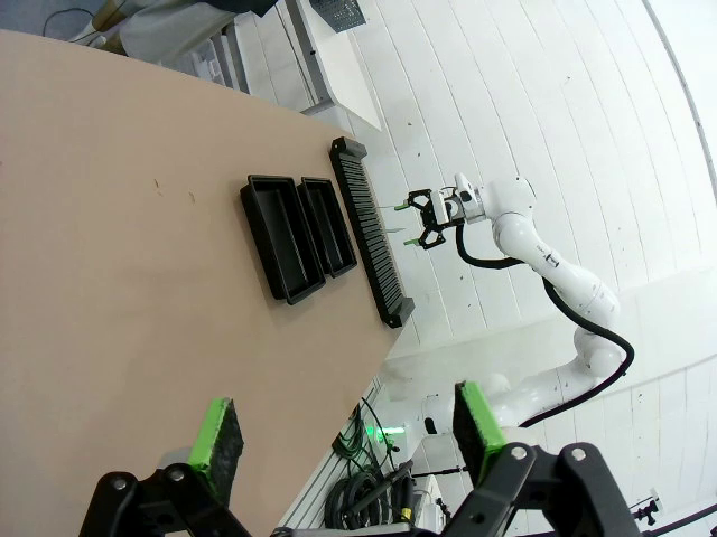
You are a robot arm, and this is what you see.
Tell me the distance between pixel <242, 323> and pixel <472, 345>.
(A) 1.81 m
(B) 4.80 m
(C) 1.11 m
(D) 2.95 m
(A)
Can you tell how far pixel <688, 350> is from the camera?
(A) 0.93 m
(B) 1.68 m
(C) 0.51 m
(B)
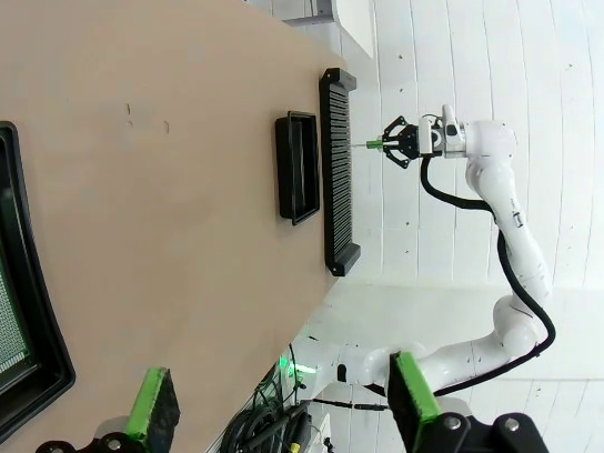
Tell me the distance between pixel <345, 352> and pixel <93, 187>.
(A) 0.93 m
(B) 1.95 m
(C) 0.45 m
(A)
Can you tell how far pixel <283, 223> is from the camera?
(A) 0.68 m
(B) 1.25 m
(A)
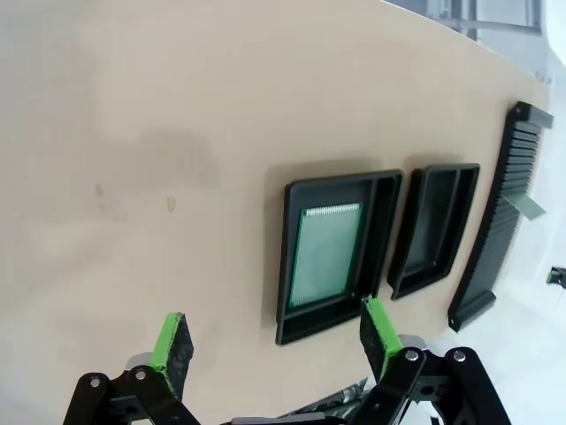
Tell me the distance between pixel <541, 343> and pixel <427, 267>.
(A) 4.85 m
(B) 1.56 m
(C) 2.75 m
(B)
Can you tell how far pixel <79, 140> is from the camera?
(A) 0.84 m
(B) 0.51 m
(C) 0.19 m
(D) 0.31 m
(C)
